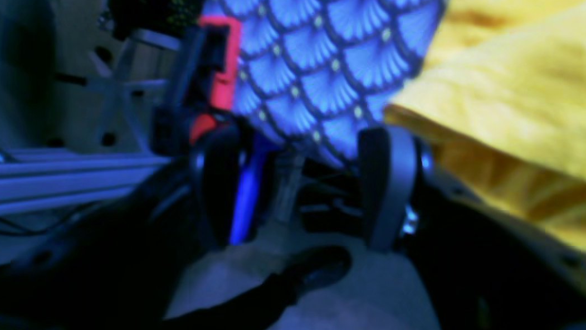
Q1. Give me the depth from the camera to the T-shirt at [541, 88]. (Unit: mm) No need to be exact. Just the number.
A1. 110

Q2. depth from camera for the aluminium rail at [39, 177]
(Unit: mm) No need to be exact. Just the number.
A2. 365

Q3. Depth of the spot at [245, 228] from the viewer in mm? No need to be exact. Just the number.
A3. 254

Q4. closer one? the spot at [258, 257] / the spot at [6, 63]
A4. spot at [6, 63]

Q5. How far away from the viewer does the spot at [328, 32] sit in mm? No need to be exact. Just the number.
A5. 161

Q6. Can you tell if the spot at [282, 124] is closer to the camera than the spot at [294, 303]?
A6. yes

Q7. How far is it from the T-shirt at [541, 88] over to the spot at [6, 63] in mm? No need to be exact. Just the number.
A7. 1108

